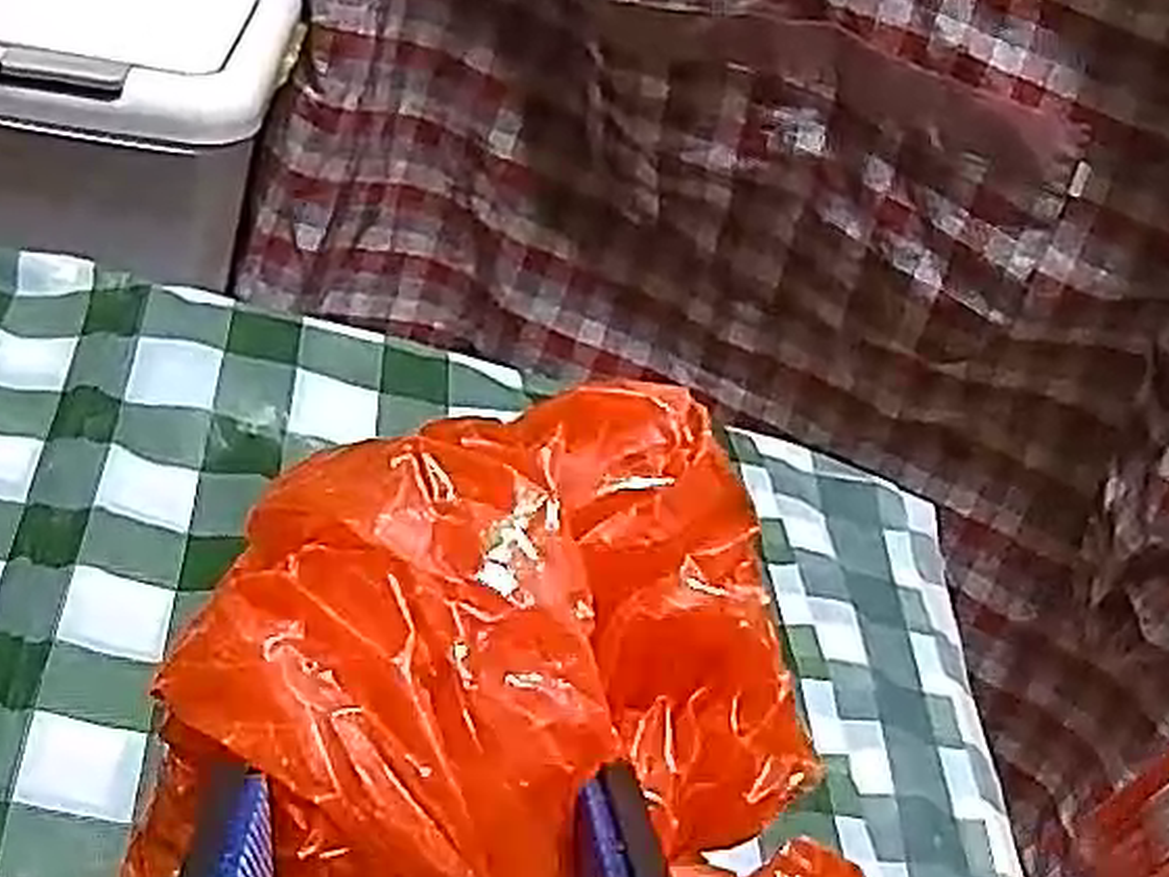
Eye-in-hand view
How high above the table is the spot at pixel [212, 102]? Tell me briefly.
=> It's 0.8 inches up.
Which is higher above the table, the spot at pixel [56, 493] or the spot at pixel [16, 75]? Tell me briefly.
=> The spot at pixel [16, 75] is higher.
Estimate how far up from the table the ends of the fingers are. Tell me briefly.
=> The tips are 7.3 inches up.
